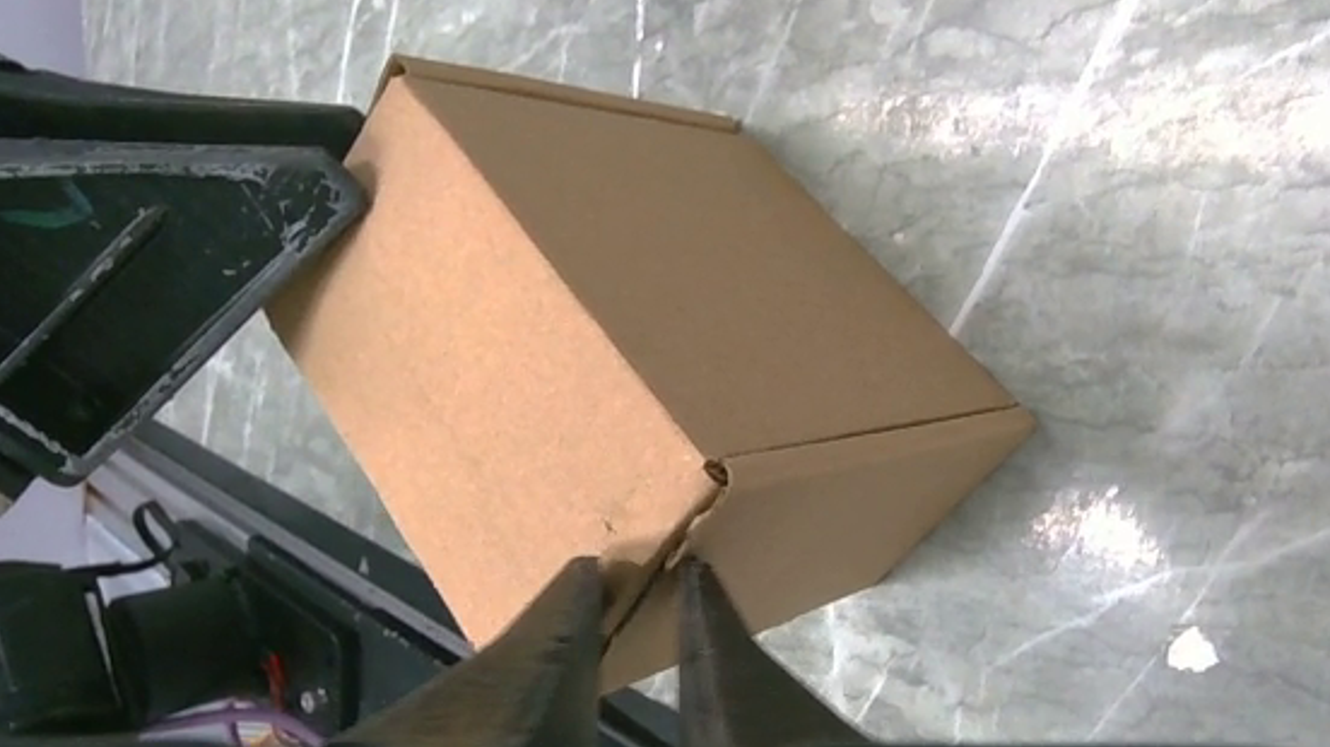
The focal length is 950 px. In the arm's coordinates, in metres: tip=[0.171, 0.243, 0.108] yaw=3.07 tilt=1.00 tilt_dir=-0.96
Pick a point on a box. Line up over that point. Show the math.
Box: pixel (593, 333)
Going straight down, the gripper lands at: (788, 544)
Offset right in the picture: about -0.007 m
Offset up in the picture: about 0.039 m
Picture right, in the arm's axes = (cos(yaw), sin(yaw)) = (cos(3.07), sin(3.07)) = (-0.997, 0.072)
Picture up, in the arm's axes = (-sin(yaw), cos(yaw)) = (-0.072, -0.997)
Move = offset right * picture right + offset up * picture up = -0.007 * (-0.997, 0.072) + 0.039 * (-0.072, -0.997) = (0.004, -0.039) m
New position = tip + move = (0.171, 0.243) + (0.004, -0.039) = (0.175, 0.204) m
Length of the move = sqrt(0.004^2 + (-0.039)^2) = 0.039 m
Lined up already (within 0.02 m)? 0.039 >= 0.02, so no
